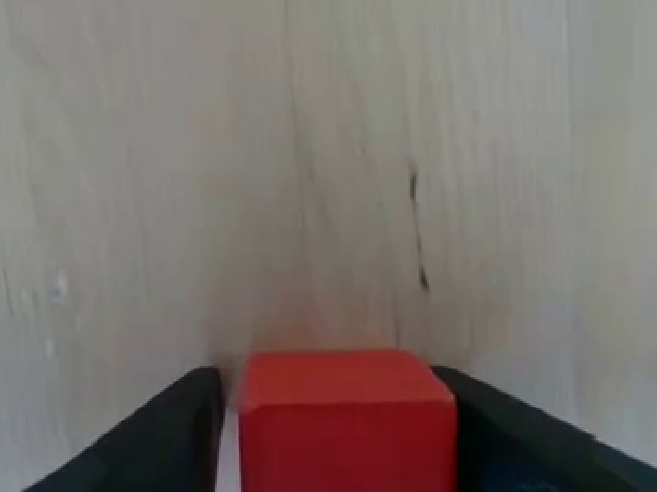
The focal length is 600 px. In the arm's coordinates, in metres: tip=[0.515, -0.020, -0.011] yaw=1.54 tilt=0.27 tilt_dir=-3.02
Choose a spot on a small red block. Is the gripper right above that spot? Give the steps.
Small red block: at (346, 472)
Going straight down, the gripper lands at: (332, 392)
Error right in the picture ≈ 0.000 m
Error up in the picture ≈ -0.002 m
Picture right, in the arm's axes = (cos(yaw), sin(yaw)) = (cos(1.54), sin(1.54)) = (0.031, 1.000)
Picture up, in the arm's axes = (-sin(yaw), cos(yaw)) = (-1.000, 0.031)
Move = error right × picture right + error up × picture up = 0.000 × (0.031, 1.000) + (-0.002) × (-1.000, 0.031) = (0.002, 0.000) m
Goal = tip + move = (0.515, -0.020) + (0.002, 0.000) = (0.517, -0.020) m
Distance to move = √(0.002² + 0.000²) = 0.002 m
Lined up (within 0.02 m)? 0.002 < 0.02, so yes
